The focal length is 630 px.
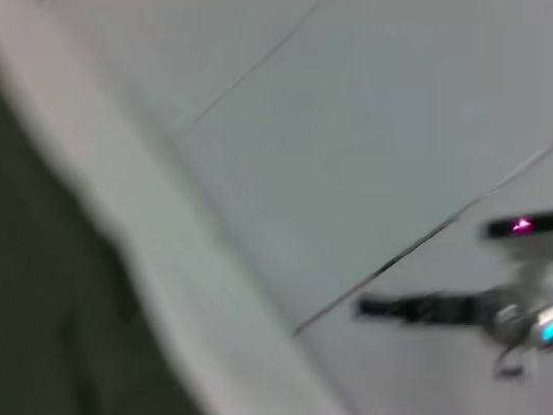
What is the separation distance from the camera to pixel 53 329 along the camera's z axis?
44.9 cm

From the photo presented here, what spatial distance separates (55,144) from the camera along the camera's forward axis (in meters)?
0.665

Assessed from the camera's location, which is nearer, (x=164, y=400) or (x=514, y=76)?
(x=164, y=400)

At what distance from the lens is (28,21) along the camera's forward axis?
85.5 cm

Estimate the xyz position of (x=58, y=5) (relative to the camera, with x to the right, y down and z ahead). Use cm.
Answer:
(-35.7, -33.1, 102.6)

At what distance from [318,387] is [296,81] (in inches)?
17.75

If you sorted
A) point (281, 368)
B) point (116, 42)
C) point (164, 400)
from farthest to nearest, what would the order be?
point (116, 42) → point (281, 368) → point (164, 400)

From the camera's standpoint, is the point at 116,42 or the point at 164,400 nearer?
the point at 164,400

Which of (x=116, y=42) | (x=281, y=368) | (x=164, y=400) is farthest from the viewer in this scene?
(x=116, y=42)

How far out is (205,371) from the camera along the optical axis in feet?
1.984

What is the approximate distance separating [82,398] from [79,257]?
0.473 ft

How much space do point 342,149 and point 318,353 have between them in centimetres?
29.9

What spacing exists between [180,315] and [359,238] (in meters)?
0.351

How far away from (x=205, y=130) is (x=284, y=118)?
0.133 m

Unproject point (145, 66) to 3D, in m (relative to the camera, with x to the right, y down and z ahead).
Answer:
(-0.220, -0.238, 1.055)

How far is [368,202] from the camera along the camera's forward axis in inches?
35.69

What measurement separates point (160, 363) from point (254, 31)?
2.035ft

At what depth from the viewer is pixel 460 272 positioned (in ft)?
2.809

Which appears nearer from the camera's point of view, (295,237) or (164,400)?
(164,400)

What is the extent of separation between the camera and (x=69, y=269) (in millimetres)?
512

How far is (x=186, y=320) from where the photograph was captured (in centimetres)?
64.0

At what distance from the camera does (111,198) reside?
2.266 feet

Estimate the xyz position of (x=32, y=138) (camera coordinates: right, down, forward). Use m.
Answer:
(-0.244, -0.069, 0.623)
